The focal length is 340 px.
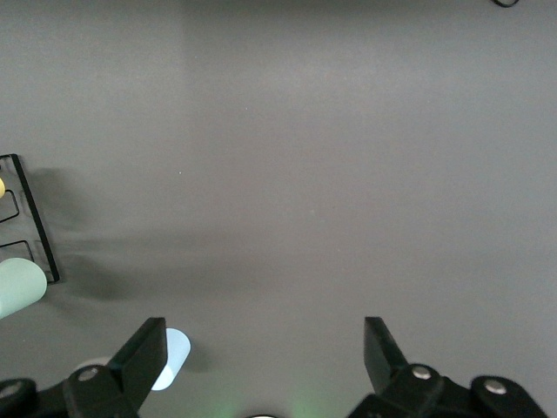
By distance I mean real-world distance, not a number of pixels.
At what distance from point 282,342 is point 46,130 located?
54.8 cm

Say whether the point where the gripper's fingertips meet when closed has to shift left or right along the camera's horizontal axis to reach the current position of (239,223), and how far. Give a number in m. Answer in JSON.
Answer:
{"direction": "left", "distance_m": 0.060}

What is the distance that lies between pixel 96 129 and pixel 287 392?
60.0cm

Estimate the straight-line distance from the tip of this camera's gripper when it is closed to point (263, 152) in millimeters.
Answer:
422

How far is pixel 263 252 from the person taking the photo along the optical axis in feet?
1.965

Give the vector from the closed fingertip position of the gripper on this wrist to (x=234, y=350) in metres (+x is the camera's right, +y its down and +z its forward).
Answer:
(-0.078, 0.209, 0.480)

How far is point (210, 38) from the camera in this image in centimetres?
51.1

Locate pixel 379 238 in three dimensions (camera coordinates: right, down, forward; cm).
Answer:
(17.5, 5.0, 60.1)

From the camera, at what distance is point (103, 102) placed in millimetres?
526

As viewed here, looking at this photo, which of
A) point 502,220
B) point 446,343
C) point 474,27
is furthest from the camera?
point 446,343

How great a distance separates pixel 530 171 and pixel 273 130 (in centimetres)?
45.5

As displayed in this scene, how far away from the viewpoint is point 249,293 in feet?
2.023

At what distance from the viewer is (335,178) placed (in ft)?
1.876

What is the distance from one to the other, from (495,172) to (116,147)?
25.34 inches

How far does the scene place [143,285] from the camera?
1.981ft

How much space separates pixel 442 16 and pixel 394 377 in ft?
1.914

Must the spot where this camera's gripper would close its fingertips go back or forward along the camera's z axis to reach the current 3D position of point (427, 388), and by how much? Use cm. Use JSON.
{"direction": "back", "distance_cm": 6.7}

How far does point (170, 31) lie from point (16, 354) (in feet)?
2.111

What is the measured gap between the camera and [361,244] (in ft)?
1.977

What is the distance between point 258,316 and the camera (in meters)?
0.629

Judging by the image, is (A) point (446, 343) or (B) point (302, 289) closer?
(B) point (302, 289)

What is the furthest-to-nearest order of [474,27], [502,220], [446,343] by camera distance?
[446,343] → [502,220] → [474,27]

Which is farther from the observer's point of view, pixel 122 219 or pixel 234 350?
pixel 234 350

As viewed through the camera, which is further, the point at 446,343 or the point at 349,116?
the point at 446,343

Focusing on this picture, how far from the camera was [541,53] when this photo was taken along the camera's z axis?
0.538 metres

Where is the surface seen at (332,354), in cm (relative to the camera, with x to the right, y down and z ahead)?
(10.0, 28.2, 65.5)

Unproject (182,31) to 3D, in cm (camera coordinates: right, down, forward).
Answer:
(-14.9, -27.1, 50.7)
